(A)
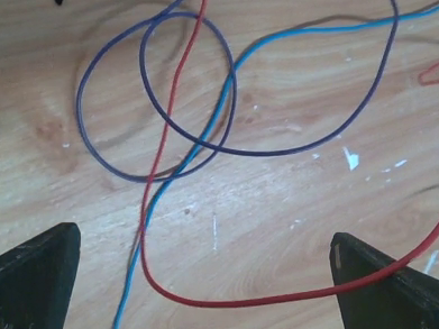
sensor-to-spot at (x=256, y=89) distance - 9 inches
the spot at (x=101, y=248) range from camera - 8 inches
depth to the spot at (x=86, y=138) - 7 inches
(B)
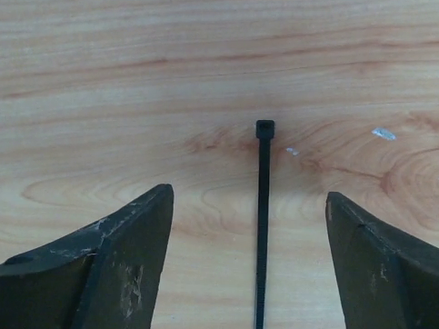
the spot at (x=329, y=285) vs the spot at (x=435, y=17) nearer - The spot at (x=435, y=17)
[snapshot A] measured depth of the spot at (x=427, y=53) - 10 inches
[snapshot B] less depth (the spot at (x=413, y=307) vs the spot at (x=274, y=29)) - The spot at (x=413, y=307)
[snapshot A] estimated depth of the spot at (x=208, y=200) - 9 inches
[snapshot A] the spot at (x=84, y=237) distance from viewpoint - 8 inches
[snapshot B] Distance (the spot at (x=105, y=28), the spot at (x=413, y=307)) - 6 inches
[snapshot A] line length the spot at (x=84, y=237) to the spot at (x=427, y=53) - 9 inches
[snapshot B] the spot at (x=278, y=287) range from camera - 7 inches
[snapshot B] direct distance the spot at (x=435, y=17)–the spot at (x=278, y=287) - 5 inches
